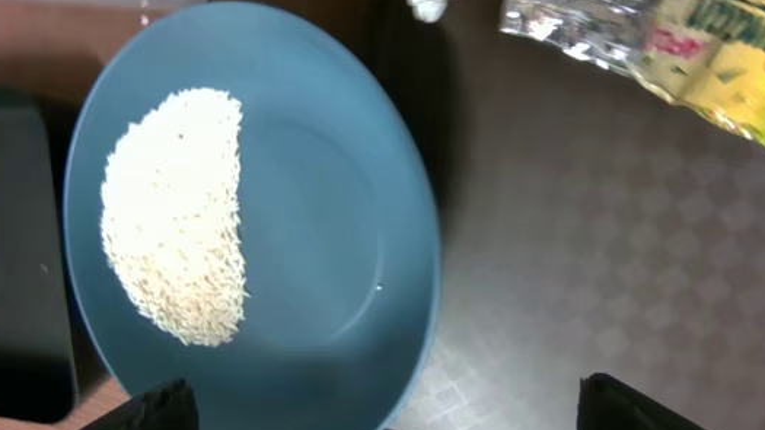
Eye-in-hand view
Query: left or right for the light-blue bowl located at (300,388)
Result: It's left for the light-blue bowl located at (300,388).
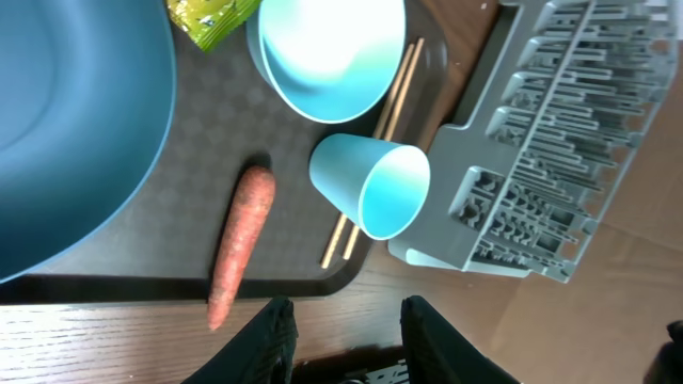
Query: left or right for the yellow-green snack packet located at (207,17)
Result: It's left for the yellow-green snack packet located at (207,17).
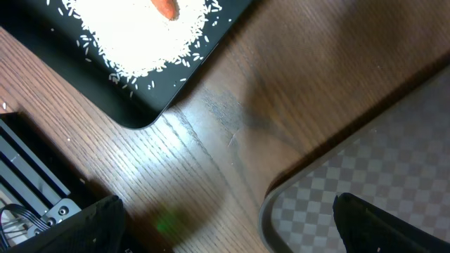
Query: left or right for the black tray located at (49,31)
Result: It's left for the black tray located at (49,31).
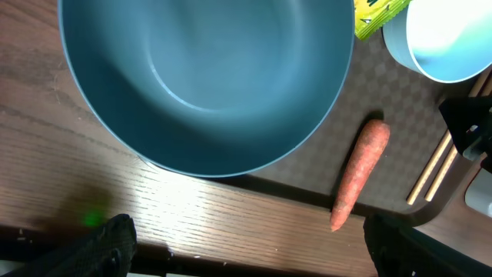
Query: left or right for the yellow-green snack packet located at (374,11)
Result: It's right for the yellow-green snack packet located at (374,11).
